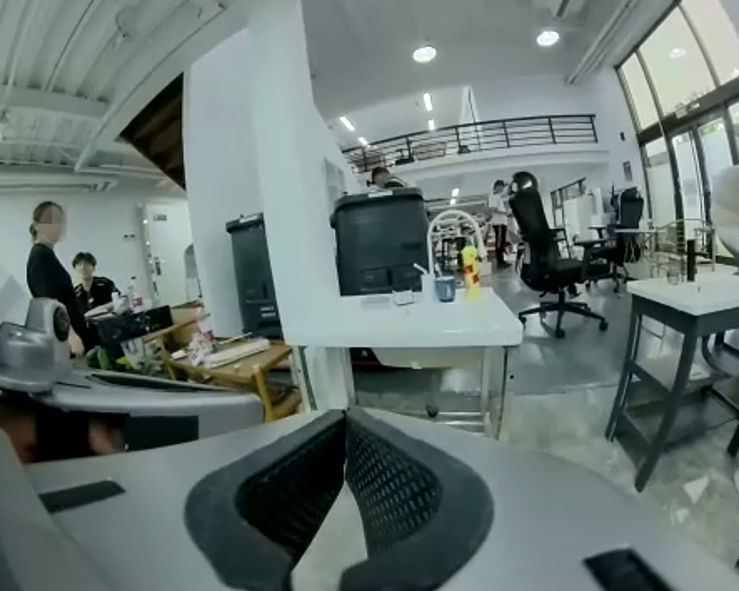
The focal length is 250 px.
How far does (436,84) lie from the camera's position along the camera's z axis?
4637 mm

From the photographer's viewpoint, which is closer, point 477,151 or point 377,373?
point 377,373

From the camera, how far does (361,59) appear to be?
4.013 m

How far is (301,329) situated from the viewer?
0.789 meters

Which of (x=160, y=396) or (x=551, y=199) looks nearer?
(x=160, y=396)

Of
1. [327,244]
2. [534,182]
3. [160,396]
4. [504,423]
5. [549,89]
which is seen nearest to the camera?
[160,396]

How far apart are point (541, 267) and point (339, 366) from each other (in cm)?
146.9

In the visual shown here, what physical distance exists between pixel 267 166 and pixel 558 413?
1673 millimetres

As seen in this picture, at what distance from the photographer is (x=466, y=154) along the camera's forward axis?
5.471 metres

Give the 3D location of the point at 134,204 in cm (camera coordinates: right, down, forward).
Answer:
(-366.6, -140.4, 285.4)

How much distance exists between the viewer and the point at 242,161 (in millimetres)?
1559

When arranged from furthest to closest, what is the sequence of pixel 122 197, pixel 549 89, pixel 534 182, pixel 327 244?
pixel 549 89
pixel 122 197
pixel 534 182
pixel 327 244

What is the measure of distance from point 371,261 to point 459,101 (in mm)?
6066

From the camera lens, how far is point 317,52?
145.23 inches

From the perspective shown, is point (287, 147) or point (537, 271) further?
point (537, 271)

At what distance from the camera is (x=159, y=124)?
5.866 feet

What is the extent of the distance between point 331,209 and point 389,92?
5.333 meters

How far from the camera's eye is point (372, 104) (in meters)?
5.075

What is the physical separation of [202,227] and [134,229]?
9.661ft

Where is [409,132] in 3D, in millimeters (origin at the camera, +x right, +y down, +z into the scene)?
(1075, -4131, 5705)

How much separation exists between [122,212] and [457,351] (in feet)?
15.297

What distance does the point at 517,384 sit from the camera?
117.6cm

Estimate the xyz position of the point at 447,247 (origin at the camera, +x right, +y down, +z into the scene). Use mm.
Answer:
(1634, -976, 5081)
